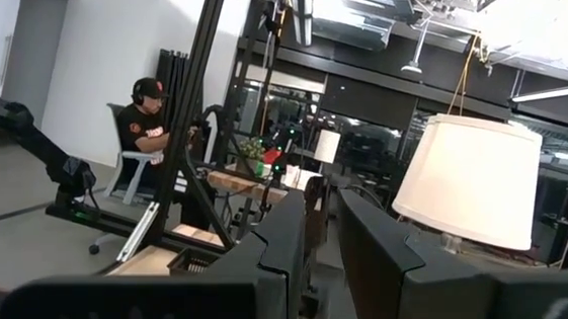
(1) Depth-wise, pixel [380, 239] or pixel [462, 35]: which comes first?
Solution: pixel [380, 239]
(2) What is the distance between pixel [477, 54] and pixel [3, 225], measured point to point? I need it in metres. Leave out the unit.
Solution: 5.48
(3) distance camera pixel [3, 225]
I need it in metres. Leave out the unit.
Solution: 2.36
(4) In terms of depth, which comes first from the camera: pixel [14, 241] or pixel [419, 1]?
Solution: pixel [14, 241]
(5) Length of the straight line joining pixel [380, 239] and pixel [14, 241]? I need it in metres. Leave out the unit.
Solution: 2.79
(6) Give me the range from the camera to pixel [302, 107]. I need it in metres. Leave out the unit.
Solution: 4.79
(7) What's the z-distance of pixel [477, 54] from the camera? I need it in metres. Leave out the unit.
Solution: 4.49
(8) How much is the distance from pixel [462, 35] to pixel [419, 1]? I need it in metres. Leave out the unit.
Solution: 1.27
